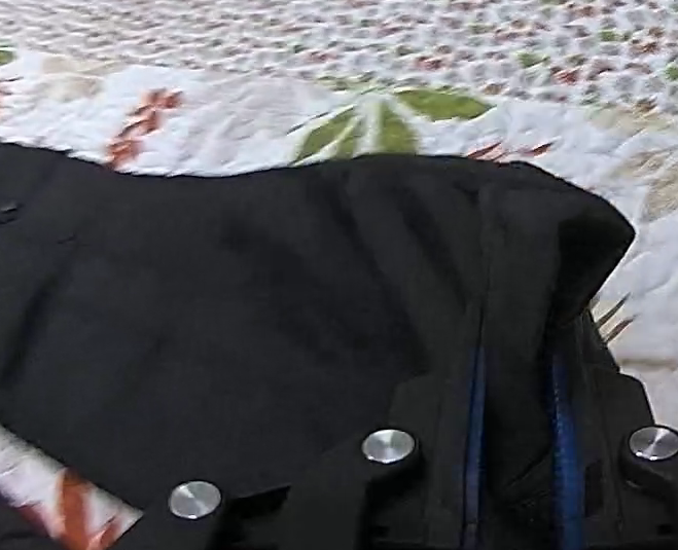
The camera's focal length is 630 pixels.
Given the spot at pixel (596, 257) and the spot at pixel (3, 418), the farther one from the lens is the spot at pixel (3, 418).
Looking through the camera, the spot at pixel (387, 122) is about 400 mm away.
The z-distance from the camera to the spot at pixel (130, 363) is 345 mm.
In this image, the depth of the spot at pixel (204, 255) is roughly 369 mm.
